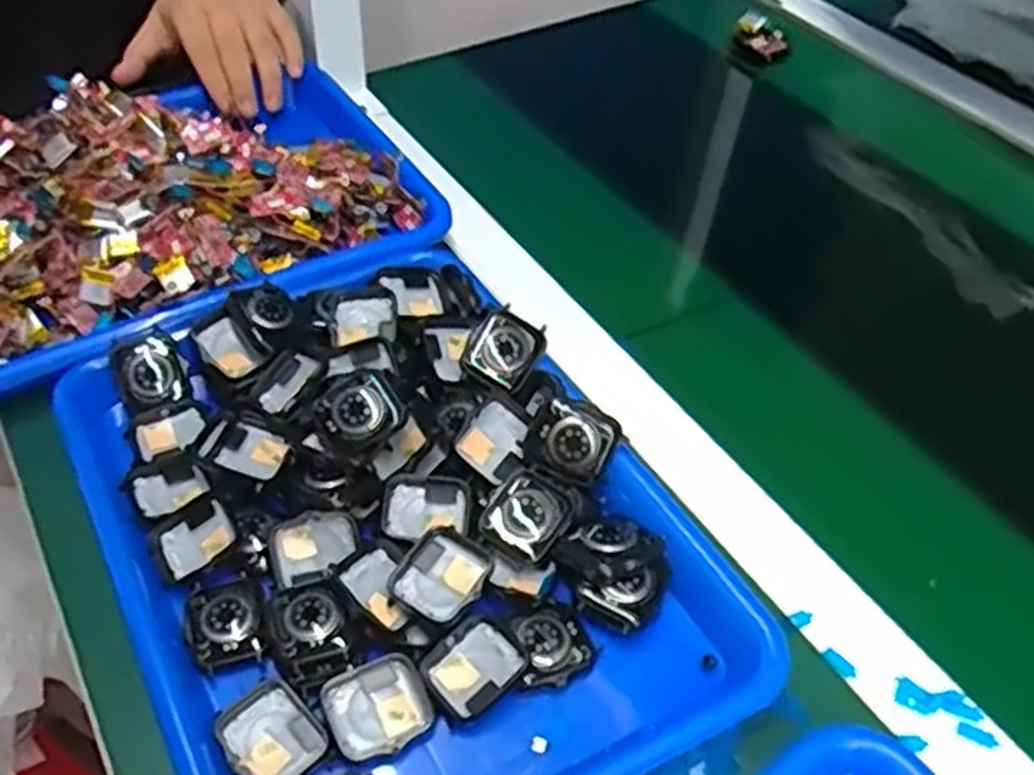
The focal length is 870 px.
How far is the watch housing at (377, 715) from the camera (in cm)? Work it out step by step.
Edges: (330, 732), (426, 689)
Real span ≈ 4.5 cm
Apparent span = sqrt((426 - 330)^2 + (732 - 689)^2) = 105 px
Depth = focal length * real span / apparent span = 870 * 4.5 / 105 = 37.3 cm
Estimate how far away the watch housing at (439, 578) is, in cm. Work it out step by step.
Edges: (467, 542), (414, 616)
Real span ≈ 4.2 cm
Apparent span = sqrt((467 - 414)^2 + (616 - 542)^2) = 91 px
Depth = focal length * real span / apparent span = 870 * 4.2 / 91 = 40.2 cm
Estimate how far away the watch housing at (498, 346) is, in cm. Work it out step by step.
Edges: (520, 318), (481, 381)
Real span ≈ 4.0 cm
Apparent span = sqrt((520 - 481)^2 + (381 - 318)^2) = 74 px
Depth = focal length * real span / apparent span = 870 * 4.0 / 74 = 47.0 cm
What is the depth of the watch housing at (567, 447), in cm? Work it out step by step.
Edges: (534, 419), (608, 460)
Real span ≈ 4.2 cm
Apparent span = sqrt((608 - 534)^2 + (460 - 419)^2) = 85 px
Depth = focal length * real span / apparent span = 870 * 4.2 / 85 = 43.0 cm
